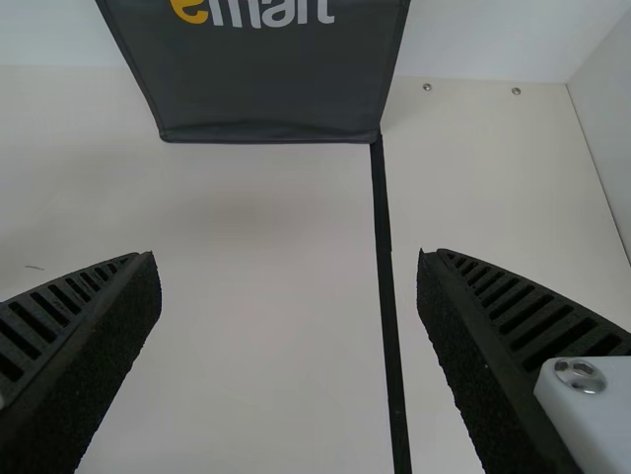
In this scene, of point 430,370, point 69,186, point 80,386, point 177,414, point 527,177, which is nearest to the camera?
point 80,386

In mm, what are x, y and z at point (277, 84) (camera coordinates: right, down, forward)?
(-43, -171, 434)

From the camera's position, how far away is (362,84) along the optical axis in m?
0.443

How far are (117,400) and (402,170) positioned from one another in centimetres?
42.7

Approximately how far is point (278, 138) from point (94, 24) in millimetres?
293

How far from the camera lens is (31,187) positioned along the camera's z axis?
0.486 meters

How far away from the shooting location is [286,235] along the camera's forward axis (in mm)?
472

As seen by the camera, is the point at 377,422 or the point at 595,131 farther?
the point at 595,131

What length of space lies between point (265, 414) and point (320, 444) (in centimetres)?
6.2

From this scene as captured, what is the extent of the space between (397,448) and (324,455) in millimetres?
72

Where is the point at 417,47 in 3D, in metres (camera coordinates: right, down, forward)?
(0.145, -0.270, 0.551)

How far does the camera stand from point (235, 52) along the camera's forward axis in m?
0.391

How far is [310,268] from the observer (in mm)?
455

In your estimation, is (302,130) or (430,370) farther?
(302,130)

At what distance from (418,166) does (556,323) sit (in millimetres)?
469

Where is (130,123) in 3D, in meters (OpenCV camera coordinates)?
(-0.258, -0.157, 0.534)

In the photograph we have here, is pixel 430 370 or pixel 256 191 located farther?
pixel 256 191

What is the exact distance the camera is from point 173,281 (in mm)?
441

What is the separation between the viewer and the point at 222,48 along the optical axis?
38.5cm

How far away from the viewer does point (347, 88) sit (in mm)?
446

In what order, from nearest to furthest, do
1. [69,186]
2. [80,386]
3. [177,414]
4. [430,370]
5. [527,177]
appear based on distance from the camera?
[80,386] < [177,414] < [430,370] < [69,186] < [527,177]

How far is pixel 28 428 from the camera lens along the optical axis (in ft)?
0.202

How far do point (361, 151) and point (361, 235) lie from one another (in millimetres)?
127
